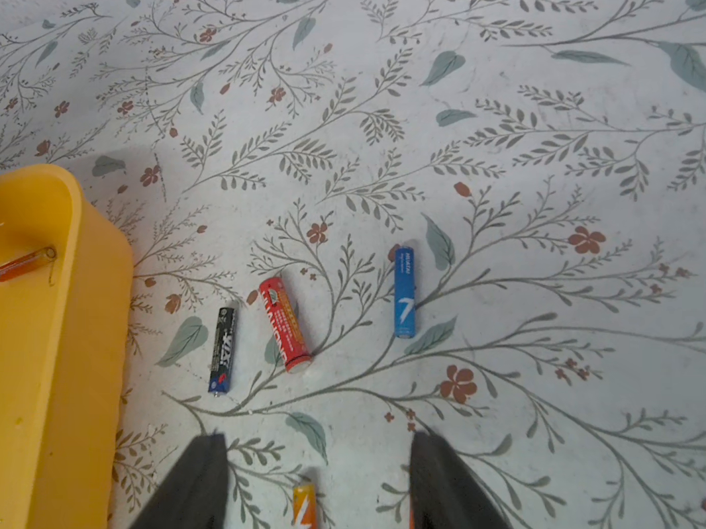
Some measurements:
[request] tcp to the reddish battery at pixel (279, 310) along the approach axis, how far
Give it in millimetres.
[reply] 124 millimetres
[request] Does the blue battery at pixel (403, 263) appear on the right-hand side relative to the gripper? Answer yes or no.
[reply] yes
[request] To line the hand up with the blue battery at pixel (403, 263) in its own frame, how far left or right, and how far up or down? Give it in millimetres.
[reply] right by 43 millimetres, down by 38 millimetres
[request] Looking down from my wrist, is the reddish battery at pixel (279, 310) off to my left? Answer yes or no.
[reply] yes
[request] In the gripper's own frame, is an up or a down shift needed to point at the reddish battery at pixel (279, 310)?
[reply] down
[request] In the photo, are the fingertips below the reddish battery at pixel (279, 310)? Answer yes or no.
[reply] yes
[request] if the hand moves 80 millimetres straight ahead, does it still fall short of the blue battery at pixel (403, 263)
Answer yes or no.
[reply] yes
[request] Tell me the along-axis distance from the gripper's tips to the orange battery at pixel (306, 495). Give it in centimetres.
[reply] 6.0 centimetres
